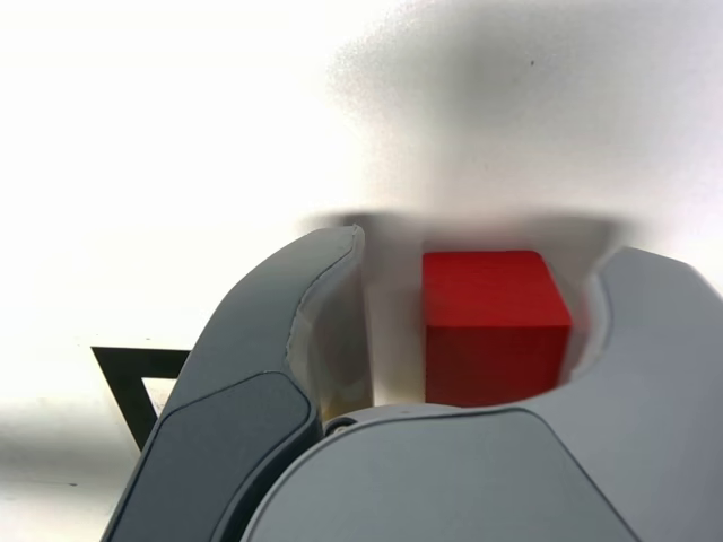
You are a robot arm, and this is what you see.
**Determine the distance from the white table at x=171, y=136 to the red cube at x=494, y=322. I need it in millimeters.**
113 mm

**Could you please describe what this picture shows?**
The picture shows the gray fingers of a gripper on either side of a red cube on a white surface, with part of a black angular outline visible at the lower left.

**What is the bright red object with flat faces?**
A red cube

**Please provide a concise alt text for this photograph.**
A gray robotic gripper is positioned around a red cube on a white surface.

